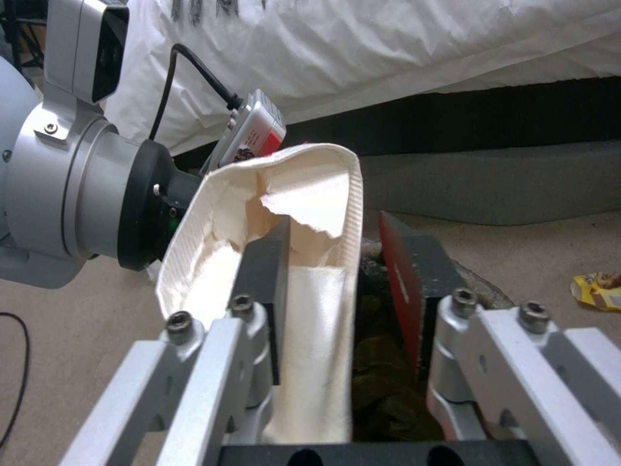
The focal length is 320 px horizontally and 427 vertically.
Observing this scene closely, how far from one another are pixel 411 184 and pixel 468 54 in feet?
0.943

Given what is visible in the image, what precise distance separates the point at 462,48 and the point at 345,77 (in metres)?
0.269

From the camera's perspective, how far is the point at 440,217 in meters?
0.938

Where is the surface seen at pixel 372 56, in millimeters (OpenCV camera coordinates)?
(141, -307, 727)

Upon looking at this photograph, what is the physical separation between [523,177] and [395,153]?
0.342 m

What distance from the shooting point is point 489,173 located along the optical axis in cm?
84.1

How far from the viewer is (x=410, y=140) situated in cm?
84.9

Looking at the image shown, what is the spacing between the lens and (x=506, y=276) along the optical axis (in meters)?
0.792

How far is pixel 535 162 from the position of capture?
81.6cm

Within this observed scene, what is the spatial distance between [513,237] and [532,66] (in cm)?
33.9

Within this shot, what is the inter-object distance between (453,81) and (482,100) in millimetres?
103

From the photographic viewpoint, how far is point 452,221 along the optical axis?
935mm

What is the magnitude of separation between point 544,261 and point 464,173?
0.870ft

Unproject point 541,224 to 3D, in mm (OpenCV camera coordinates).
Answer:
(669, -18, 904)

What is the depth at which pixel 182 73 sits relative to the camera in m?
0.768

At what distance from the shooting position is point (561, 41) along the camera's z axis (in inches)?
27.68

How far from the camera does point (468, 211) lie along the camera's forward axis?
0.908 meters

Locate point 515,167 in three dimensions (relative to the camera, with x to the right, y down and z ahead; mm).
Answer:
(539, -130, 825)
